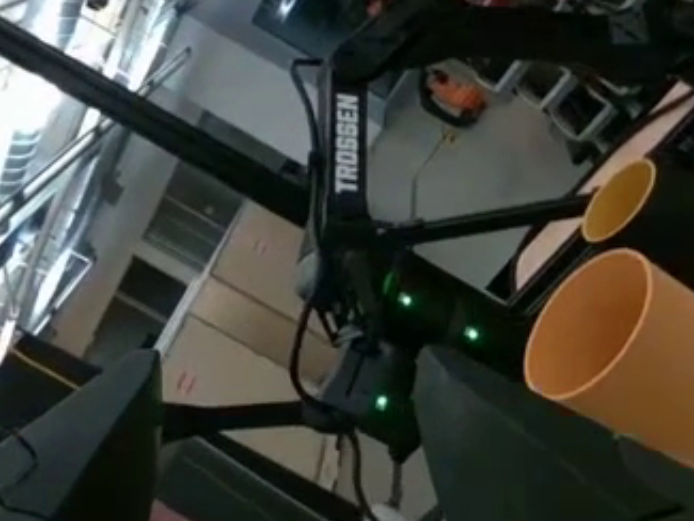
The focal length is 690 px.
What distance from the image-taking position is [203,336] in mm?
3748

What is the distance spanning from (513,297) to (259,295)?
128.44 inches

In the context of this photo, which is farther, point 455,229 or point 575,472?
point 455,229

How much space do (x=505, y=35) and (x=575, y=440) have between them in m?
0.656

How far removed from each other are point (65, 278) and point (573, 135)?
3431 millimetres

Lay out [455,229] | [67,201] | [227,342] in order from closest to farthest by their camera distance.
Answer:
[455,229] < [227,342] < [67,201]

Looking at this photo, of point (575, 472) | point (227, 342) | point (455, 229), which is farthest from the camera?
point (227, 342)

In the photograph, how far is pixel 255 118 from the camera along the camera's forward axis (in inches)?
197.34

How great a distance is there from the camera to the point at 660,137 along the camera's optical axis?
2.886 feet

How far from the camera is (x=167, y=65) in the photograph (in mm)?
4945

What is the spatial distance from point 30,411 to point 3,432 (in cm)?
13.2

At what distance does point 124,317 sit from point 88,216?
2.480 ft

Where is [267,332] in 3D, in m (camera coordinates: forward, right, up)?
(3.984, -0.469, -0.412)

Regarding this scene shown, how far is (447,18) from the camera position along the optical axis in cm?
65.2

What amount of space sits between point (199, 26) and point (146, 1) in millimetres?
443

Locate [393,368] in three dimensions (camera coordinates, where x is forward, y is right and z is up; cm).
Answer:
(57.1, 3.4, -8.6)

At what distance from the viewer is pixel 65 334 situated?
4.442 metres

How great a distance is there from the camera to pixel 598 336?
0.373 metres

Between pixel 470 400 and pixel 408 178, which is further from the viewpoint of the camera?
pixel 408 178

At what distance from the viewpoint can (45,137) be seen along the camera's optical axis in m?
4.466

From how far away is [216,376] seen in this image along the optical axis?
11.731ft

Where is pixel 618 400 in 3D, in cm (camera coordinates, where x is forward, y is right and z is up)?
(31.5, 11.1, -5.9)

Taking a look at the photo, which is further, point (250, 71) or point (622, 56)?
point (250, 71)
